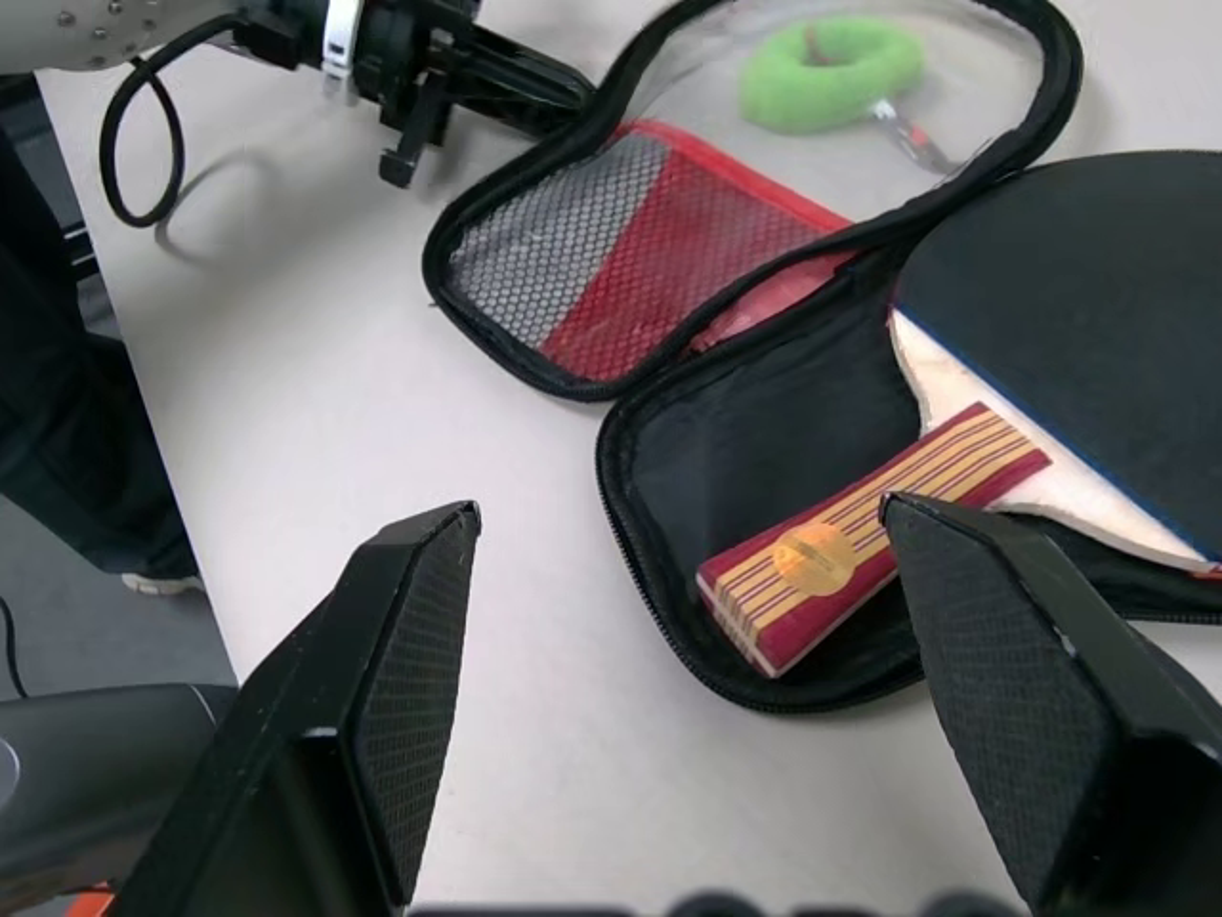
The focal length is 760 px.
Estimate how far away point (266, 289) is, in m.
0.308
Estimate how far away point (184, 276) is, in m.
0.320
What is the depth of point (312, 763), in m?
0.059
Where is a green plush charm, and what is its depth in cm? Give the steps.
Location: (816, 77)
Opposite edges: (739, 94), (920, 49)
Size in pixels = sqrt((920 - 739)^2 + (94 - 49)^2) = 187 px
Physical size: about 8.1 cm
Distance = focal length * physical size / size in pixels = 760 * 8.1 / 187 = 32.9 cm
